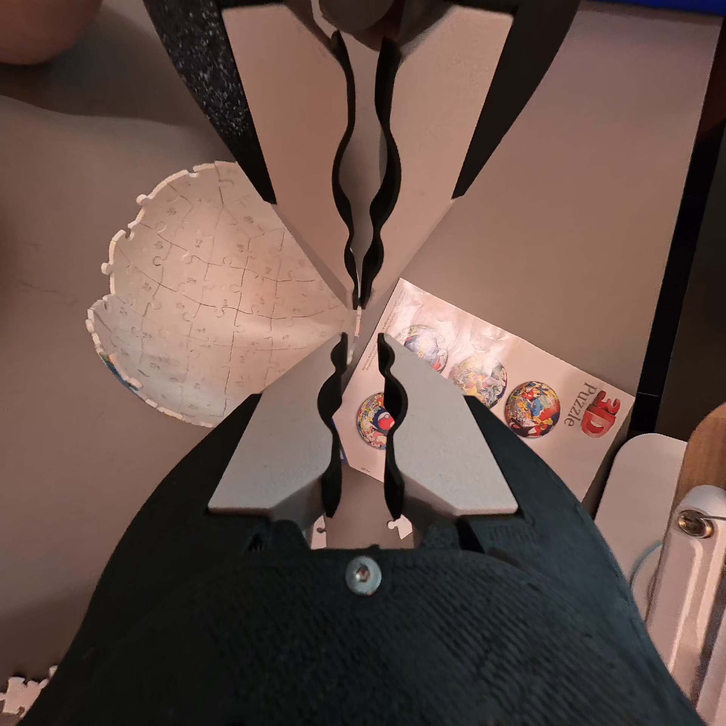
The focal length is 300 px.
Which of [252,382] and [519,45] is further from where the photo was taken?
[252,382]

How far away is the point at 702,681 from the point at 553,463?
124 millimetres

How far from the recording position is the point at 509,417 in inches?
9.51

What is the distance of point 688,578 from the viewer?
0.135 metres

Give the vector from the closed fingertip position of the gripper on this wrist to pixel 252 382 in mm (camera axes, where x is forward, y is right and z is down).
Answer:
(54, -75, 27)

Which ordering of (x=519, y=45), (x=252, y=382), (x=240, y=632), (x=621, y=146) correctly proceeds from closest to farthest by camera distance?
1. (x=240, y=632)
2. (x=519, y=45)
3. (x=252, y=382)
4. (x=621, y=146)

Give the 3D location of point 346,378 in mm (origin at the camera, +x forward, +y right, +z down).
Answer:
(237, -13, 12)

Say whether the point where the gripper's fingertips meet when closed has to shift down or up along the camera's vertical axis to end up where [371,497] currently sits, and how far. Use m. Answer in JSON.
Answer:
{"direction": "down", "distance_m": 0.121}

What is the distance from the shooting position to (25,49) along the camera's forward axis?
19.1 centimetres

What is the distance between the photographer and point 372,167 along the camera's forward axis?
231mm

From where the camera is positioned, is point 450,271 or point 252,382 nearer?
point 252,382

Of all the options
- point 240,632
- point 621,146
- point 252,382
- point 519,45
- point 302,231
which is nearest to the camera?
point 240,632

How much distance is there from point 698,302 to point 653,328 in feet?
0.124

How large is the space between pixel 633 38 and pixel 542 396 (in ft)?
0.918

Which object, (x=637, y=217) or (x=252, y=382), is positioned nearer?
(x=252, y=382)

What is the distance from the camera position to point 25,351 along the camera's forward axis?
22.9cm

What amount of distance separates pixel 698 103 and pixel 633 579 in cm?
37.5

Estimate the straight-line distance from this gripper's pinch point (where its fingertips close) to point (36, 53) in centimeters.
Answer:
28.2

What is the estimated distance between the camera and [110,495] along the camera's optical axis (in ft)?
0.772

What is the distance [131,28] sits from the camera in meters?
0.222

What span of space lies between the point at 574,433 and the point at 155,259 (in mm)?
316

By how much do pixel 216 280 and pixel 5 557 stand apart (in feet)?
0.894

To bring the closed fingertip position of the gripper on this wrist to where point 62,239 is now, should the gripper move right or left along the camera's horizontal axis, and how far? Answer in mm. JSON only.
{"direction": "left", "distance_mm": 224}

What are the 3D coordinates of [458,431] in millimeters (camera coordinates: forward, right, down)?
(82, 26, 18)

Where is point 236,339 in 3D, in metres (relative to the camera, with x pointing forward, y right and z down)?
(0.218, -0.091, -0.017)

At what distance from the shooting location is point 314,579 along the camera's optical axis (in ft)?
0.161

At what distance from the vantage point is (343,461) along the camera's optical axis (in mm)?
240
